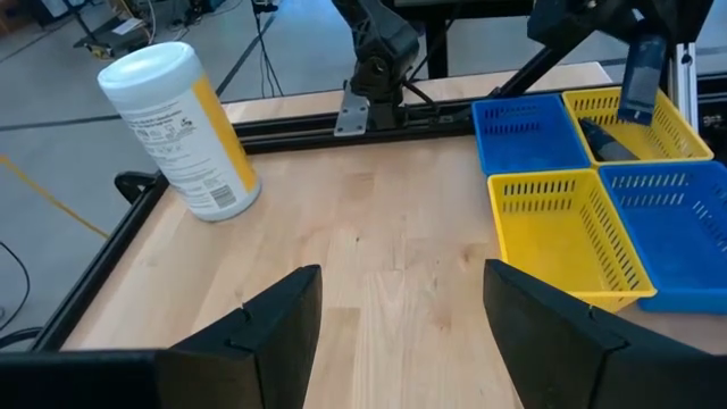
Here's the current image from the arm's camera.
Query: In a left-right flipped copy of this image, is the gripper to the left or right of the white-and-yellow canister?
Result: left
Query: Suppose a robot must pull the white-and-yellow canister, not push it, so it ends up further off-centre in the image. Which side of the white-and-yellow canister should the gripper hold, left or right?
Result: left
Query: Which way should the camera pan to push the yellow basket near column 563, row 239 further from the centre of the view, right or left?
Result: left
